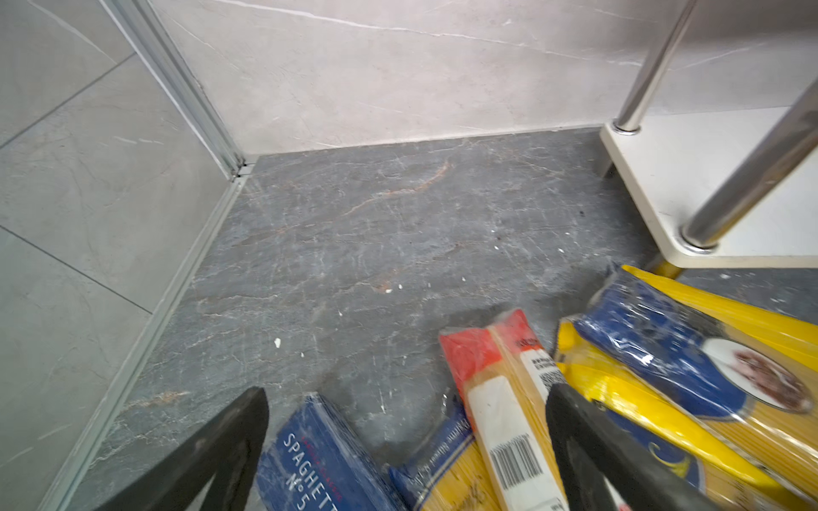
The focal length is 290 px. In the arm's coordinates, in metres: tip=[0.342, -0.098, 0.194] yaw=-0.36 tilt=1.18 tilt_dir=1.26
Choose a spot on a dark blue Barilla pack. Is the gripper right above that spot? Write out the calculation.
Dark blue Barilla pack: at (316, 467)
Spot straight below the gripper: (429, 461)
Offset right in the picture ≈ -0.082 m
Offset up in the picture ≈ -0.002 m
Picture right, in the arm's axes = (cos(yaw), sin(yaw)) = (cos(-0.36), sin(-0.36)) = (0.936, -0.352)
Picture up, in the arm's axes = (-sin(yaw), cos(yaw)) = (0.352, 0.936)
Move = offset right × picture right + offset up × picture up = -0.082 × (0.936, -0.352) + (-0.002) × (0.352, 0.936) = (-0.077, 0.027) m
New position = tip + move = (0.342, -0.098) + (-0.077, 0.027) = (0.265, -0.071) m
Length of the move = √((-0.077)² + 0.027²) = 0.082 m
Lined up (within 0.02 m)? 0.082 ≥ 0.02, so no
